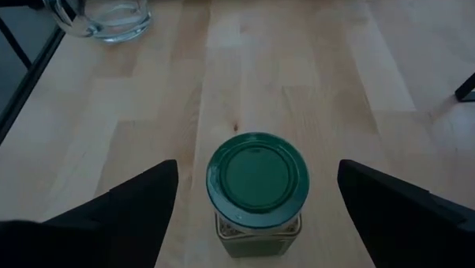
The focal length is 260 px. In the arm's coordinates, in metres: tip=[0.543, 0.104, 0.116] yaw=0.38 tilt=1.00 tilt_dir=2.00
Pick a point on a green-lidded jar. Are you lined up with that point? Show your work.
Green-lidded jar: pixel (256, 180)
Spot straight below the gripper: (259, 171)
Error right in the picture ≈ -0.001 m
Error up in the picture ≈ -0.004 m
Picture right, in the arm's axes = (cos(yaw), sin(yaw)) = (cos(0.38), sin(0.38)) = (0.929, 0.371)
Picture up, in the arm's axes = (-sin(yaw), cos(yaw)) = (-0.371, 0.929)
Move = error right · picture right + error up · picture up = -0.001 · (0.929, 0.371) + (-0.004) · (-0.371, 0.929) = (0.001, -0.004) m
Goal = tip + move = (0.543, 0.104) + (0.001, -0.004) = (0.544, 0.100) m
Distance to move = √(0.001² + (-0.004)²) = 0.004 m
Lined up (within 0.02 m)? 0.004 < 0.02, so yes
